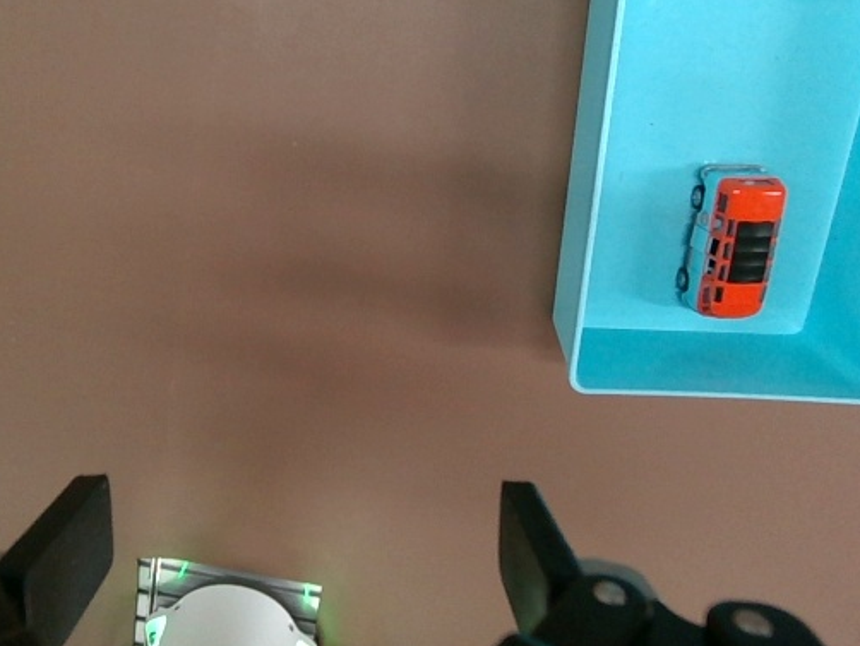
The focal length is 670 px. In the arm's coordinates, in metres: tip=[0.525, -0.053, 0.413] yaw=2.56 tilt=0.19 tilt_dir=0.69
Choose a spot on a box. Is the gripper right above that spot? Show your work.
Box: pixel (585, 271)
Where the gripper would land: (364, 183)
Error right in the picture: about 0.158 m
Error up in the picture: about -0.042 m
Picture right, in the arm's axes = (cos(yaw), sin(yaw)) = (cos(2.56), sin(2.56)) = (-0.836, 0.549)
Picture up, in the arm's axes = (-sin(yaw), cos(yaw)) = (-0.549, -0.836)
Move = error right * picture right + error up * picture up = 0.158 * (-0.836, 0.549) + (-0.042) * (-0.549, -0.836) = (-0.109, 0.122) m
New position = tip + move = (0.525, -0.053) + (-0.109, 0.122) = (0.416, 0.069) m
Length of the move = sqrt((-0.109)^2 + 0.122^2) = 0.164 m
Lined up (within 0.02 m)? 0.164 >= 0.02, so no
